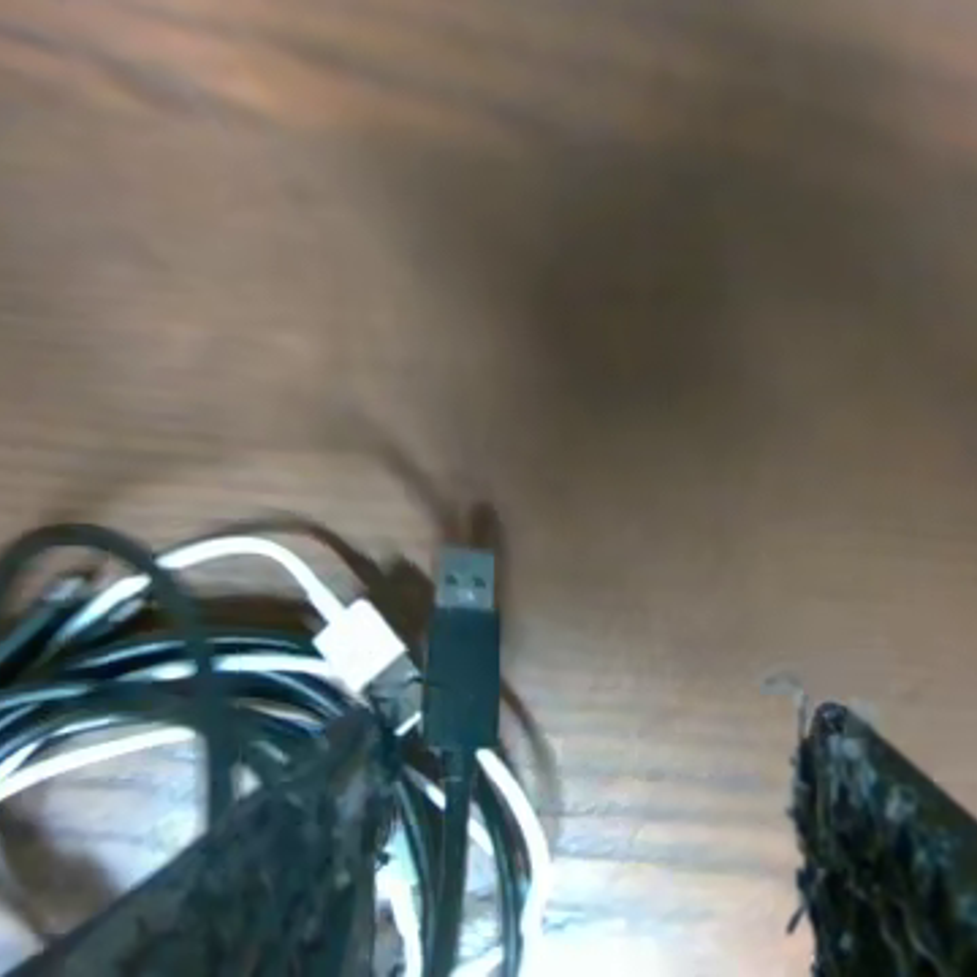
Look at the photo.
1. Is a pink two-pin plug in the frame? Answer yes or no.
no
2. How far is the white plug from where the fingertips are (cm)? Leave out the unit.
9.6
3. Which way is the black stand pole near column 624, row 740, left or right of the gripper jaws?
no black stand pole in view
